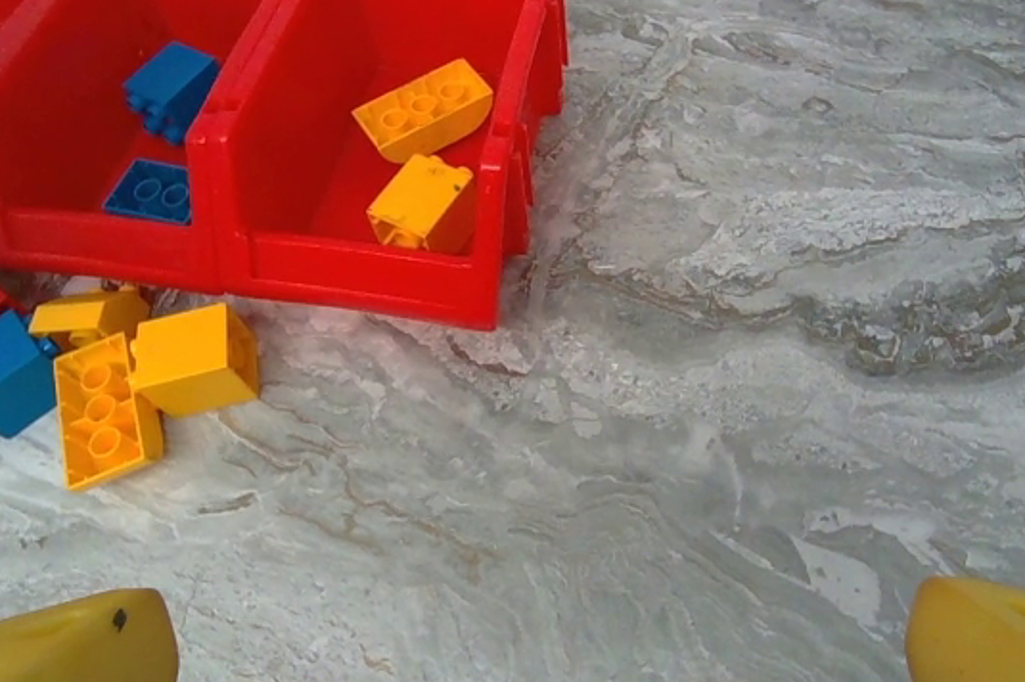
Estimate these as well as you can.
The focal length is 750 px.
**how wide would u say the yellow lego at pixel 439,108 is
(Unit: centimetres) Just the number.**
3.7

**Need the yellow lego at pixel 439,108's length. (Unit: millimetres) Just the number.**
63

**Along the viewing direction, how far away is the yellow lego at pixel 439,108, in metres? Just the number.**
0.368

